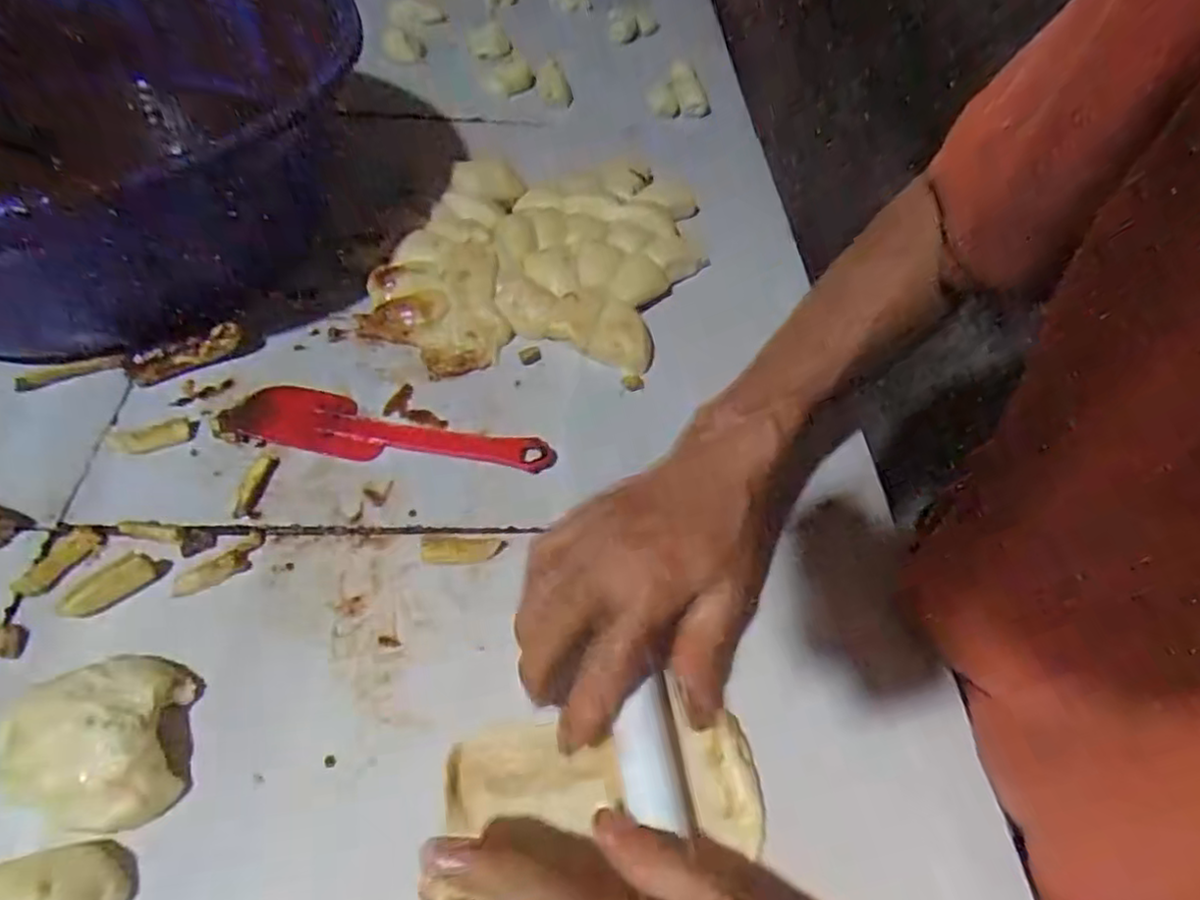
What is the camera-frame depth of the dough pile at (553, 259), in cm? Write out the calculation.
Opposite edges: (394, 248), (704, 264)
Physical size across the view ≈ 25.0 cm
Apparent size = √((704 - 394)² + (264 - 248)²) = 310 px
Focal length ≈ 680 px
Distance from the camera = focal length · physical size / apparent size = 680 · 25.0 / 310 = 54.8 cm
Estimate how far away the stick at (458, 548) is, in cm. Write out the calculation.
Opposite edges: (420, 548), (503, 549)
Physical size across the view ≈ 4.8 cm
Apparent size = √((503 - 420)² + (549 - 548)²) = 83 px
Distance from the camera = focal length · physical size / apparent size = 680 · 4.8 / 83 = 39.3 cm
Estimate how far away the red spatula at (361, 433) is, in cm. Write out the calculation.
Opposite edges: (236, 405), (546, 469)
Physical size across the view ≈ 20.5 cm
Apparent size = √((546 - 236)² + (469 - 405)²) = 317 px
Distance from the camera = focal length · physical size / apparent size = 680 · 20.5 / 317 = 44.0 cm
